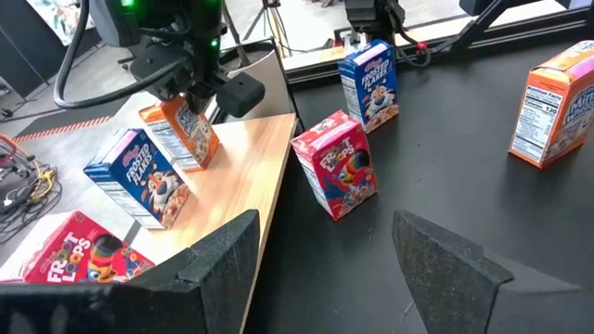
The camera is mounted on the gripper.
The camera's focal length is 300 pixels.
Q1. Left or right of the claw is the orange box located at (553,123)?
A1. right

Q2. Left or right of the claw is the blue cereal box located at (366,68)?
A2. right

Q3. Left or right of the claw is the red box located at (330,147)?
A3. right

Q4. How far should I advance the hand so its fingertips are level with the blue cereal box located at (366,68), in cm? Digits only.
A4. 35

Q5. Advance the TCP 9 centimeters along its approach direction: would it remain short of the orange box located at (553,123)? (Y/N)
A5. Y.

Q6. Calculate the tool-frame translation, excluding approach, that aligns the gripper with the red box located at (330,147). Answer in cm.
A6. right 2; down 3

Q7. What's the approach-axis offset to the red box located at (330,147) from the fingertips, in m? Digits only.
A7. 0.22

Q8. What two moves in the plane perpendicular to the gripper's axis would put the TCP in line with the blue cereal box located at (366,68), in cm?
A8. right 8; up 5

